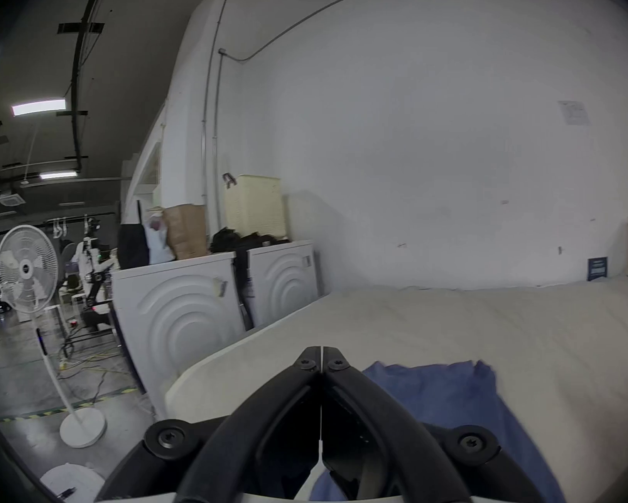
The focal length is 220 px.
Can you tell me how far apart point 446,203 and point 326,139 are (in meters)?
0.966

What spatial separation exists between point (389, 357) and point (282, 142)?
1807 millimetres

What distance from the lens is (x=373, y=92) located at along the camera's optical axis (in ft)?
3.966

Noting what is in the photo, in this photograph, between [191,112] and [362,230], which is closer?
[362,230]

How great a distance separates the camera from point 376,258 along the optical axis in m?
1.386

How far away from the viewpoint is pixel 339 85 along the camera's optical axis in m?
1.356

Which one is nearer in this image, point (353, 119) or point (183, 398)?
point (183, 398)

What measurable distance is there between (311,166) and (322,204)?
31.9 centimetres

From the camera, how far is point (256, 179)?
1459 mm

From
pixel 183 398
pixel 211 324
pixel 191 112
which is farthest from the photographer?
pixel 191 112

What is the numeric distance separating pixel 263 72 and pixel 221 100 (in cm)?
54.6

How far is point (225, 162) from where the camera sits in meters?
1.935

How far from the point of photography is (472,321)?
62.2cm

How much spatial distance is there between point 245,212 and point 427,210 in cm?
113.3

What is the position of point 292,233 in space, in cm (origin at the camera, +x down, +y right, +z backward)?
(-14.7, -17.5, -181.1)

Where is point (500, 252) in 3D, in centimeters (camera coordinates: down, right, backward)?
(0.7, 100.9, -90.9)

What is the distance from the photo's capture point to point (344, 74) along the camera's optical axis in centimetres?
131.1

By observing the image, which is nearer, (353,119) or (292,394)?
(292,394)

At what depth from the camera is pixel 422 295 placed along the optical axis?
3.368 ft

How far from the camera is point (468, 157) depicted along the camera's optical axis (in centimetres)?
95.3

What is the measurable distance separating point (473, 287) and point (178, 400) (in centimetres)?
141.3

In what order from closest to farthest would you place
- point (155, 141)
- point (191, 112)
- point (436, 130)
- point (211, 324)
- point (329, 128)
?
point (211, 324), point (436, 130), point (329, 128), point (191, 112), point (155, 141)

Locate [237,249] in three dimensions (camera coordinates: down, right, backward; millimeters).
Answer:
(-12, -400, -1114)
